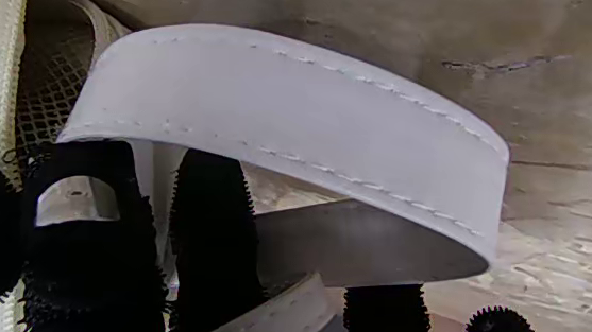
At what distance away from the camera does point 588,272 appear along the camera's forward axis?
0.715ft

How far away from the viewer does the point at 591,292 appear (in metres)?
0.246

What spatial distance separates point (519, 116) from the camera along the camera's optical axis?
0.396 ft

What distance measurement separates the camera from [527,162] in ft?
0.465

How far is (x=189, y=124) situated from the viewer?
7.7 cm

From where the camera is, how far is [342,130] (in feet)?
0.255

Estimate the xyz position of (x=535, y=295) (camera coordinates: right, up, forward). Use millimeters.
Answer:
(116, -63, 295)

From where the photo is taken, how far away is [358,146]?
7.8 centimetres

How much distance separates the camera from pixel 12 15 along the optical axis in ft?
0.372

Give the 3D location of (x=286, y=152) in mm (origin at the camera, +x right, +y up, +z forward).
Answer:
(-1, 2, 75)

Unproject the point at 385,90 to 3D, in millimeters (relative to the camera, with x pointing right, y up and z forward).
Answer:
(12, 10, 81)

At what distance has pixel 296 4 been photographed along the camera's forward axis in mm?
110
